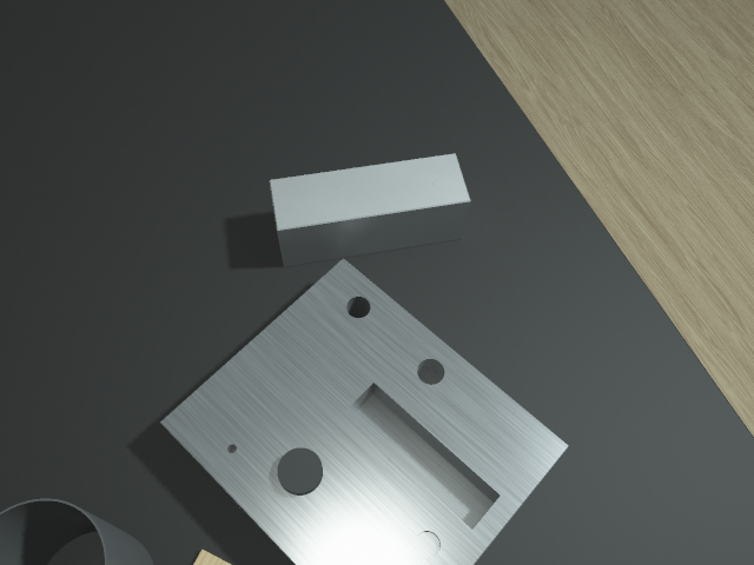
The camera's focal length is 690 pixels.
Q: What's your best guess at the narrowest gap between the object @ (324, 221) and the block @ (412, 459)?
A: About 2 cm
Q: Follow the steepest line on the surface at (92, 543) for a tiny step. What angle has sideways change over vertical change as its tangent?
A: About 90 degrees
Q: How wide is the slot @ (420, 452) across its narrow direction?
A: About 3 cm
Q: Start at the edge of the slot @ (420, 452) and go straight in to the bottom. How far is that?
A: About 2 cm
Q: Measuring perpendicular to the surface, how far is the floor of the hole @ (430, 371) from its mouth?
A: About 2 cm
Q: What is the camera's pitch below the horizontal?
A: About 62 degrees
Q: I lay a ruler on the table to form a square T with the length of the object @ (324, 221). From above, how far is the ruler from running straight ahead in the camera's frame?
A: About 11 degrees
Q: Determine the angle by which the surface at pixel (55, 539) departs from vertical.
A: About 1 degree
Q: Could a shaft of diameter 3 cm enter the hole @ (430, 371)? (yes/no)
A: No
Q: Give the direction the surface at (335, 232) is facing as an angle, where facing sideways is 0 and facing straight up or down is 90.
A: About 0 degrees
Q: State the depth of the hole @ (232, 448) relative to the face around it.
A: About 1 cm
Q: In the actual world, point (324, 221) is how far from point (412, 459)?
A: About 17 cm
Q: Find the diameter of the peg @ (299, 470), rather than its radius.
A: About 3 cm
